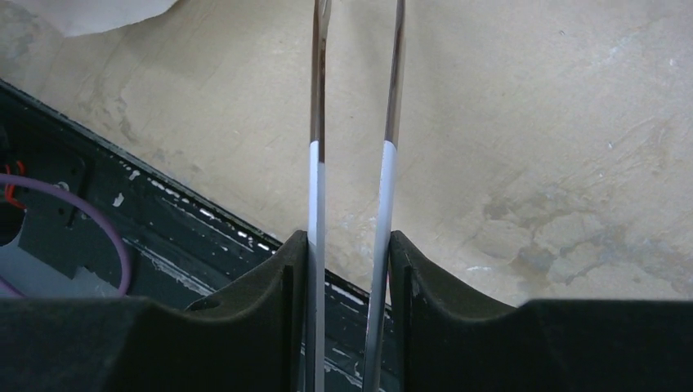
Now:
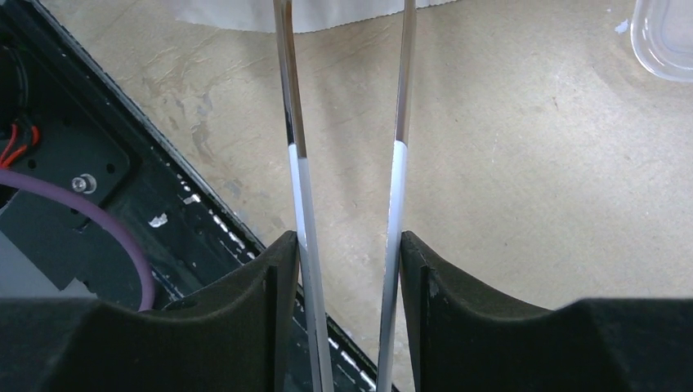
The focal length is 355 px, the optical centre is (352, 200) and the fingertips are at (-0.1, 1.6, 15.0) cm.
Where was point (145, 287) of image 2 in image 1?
[122, 256]
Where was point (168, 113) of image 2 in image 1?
[101, 121]
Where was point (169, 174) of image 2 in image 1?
[114, 163]
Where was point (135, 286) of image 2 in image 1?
[115, 257]
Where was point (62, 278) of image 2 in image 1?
[71, 270]
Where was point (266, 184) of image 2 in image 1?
[178, 144]
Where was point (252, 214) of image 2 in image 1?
[177, 170]
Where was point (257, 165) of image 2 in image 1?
[168, 132]
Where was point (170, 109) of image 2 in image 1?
[101, 117]
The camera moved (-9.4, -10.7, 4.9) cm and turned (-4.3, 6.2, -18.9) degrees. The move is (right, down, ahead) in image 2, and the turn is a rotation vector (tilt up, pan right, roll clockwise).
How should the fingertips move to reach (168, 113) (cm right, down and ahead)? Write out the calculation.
Match in image 1: (101, 121)
Lens distortion: small
Corrected for the turn = (101, 121) rotated by (4.3, -6.2, 18.9) degrees = (80, -9)
Shift in y = -9 - 113 = -122 px
Pixels from centre = -9 - 200 = -209 px
Depth = (focal length * move down - pixels from centre * move ahead) / shift = (355 * (-10.7) - (-209) * 4.9) / (-122) = (-3798.5 - (-1024.1)) / (-122) = -2774.4 / (-122) = 22.7 cm
Right of the camera: about -11.9 cm
Down from the camera: about -5.7 cm
From the fingertips = (right, down, depth) - fingertips = (-11.9, -5.7, 22.7) - (-0.1, 1.6, 15.0) = (-11.8, -7.3, 7.7) cm
Would closing now pinch that exact spot? no
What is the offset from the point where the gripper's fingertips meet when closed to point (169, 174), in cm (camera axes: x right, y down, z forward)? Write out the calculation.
Match in image 1: (114, 163)
Lens distortion: small
Corrected for the turn = (114, 163) rotated by (4.3, -6.2, 18.9) degrees = (82, 42)
Shift in y = 42 - 174 = -132 px
Pixels from centre = 42 - 200 = -158 px
Depth = (focal length * move down - pixels from centre * move ahead) / shift = (355 * (-10.7) - (-158) * 4.9) / (-132) = (-3798.5 - (-774.2)) / (-132) = -3024.3 / (-132) = 22.9 cm
Right of the camera = (x - centre x) * depth / focal length = (169 - 352) * 22.9 / 355 = -11.8 cm
Down from the camera = (y - centre y) * depth / focal length = (174 - 200) * 22.9 / 355 = -1.7 cm
From the fingertips = (right, down, depth) - fingertips = (-11.8, -1.7, 22.9) - (-0.1, 1.6, 15.0) = (-11.7, -3.3, 7.9) cm
Would closing now pinch that exact spot? no
